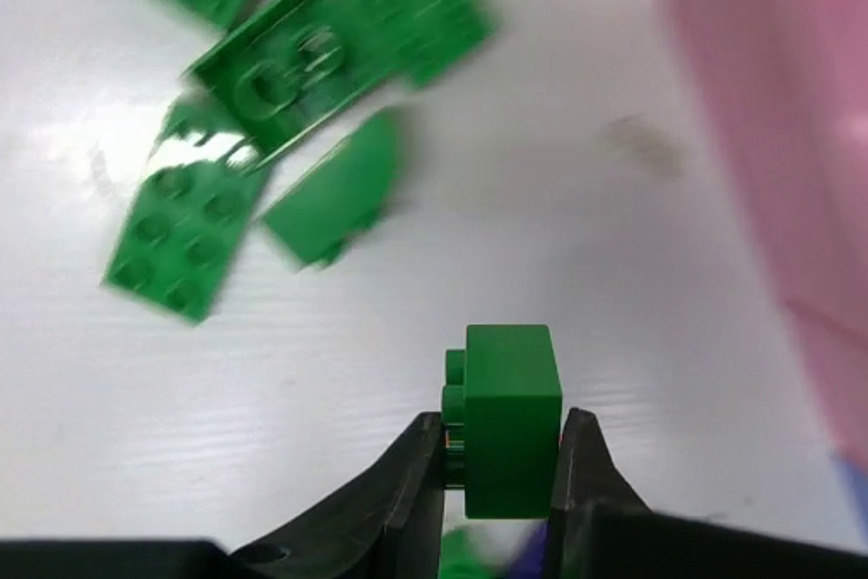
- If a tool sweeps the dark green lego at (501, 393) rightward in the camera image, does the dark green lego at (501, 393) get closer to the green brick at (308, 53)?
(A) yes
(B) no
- B
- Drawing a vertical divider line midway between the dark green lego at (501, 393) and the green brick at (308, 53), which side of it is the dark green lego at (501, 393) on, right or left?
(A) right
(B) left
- A
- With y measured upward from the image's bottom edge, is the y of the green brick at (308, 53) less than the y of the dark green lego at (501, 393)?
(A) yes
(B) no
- B
